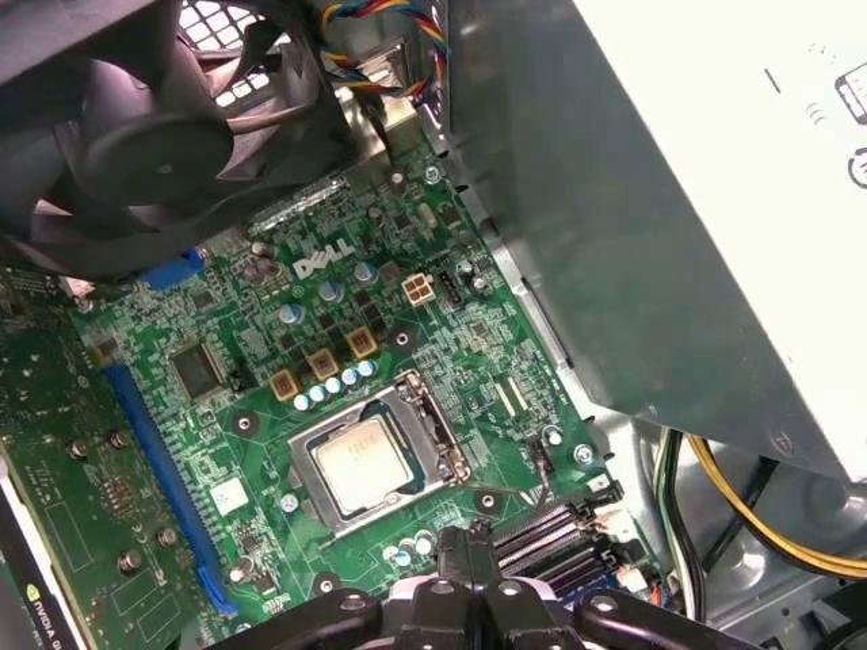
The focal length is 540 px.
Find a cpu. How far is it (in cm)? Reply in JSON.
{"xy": [362, 461], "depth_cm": 21.7}
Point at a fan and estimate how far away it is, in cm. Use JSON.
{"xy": [148, 122], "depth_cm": 11.7}
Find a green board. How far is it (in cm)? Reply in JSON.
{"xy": [258, 405], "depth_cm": 22.6}
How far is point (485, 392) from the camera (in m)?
0.223
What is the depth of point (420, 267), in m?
0.226
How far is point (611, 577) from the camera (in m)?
0.208
